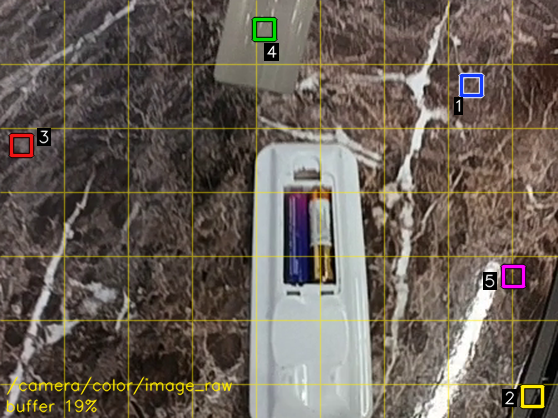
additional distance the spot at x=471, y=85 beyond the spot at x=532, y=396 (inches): 3.3
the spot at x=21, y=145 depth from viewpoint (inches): 9.2
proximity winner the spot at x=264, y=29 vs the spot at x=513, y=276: spot at x=264, y=29
